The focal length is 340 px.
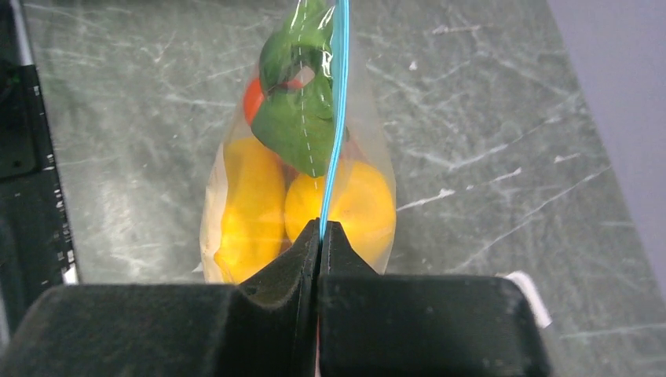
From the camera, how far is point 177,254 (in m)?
0.360

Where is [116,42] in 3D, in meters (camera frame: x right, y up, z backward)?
(-0.253, 0.164, -0.384)

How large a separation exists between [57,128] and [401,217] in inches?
15.50

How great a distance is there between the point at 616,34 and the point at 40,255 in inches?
29.27

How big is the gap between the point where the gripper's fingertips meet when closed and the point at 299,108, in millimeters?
54

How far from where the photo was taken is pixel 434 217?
0.433 m

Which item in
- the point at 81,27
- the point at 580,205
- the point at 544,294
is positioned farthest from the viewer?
the point at 580,205

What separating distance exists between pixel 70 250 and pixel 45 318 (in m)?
0.395

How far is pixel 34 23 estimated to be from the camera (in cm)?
36.8

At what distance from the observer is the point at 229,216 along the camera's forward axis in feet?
0.674

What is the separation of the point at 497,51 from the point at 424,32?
0.387ft

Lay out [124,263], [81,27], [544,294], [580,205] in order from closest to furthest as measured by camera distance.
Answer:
[124,263] → [81,27] → [544,294] → [580,205]

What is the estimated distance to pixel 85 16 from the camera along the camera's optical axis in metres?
0.381

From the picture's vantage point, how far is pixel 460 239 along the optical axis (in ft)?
1.430

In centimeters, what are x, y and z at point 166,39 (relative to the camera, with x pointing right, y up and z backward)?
(-20.2, 17.3, -39.7)

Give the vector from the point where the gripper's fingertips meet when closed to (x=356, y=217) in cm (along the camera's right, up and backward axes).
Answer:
(1.5, 0.1, -4.7)

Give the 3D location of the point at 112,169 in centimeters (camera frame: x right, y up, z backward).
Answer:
(-24.2, 1.9, -36.1)

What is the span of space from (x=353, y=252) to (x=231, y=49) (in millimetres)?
385

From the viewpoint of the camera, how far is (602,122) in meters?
0.509

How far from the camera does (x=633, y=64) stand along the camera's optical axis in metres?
0.455

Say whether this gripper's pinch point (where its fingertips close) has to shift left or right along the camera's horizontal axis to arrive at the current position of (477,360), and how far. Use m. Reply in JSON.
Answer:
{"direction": "right", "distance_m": 0.018}

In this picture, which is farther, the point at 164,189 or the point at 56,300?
the point at 164,189

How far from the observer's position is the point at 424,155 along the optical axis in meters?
0.445

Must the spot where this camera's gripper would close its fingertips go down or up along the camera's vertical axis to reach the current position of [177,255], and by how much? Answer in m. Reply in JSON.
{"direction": "down", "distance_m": 0.054}

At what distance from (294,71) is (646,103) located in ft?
1.735

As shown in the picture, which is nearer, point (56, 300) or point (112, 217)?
point (56, 300)

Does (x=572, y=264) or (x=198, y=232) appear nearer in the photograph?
(x=198, y=232)
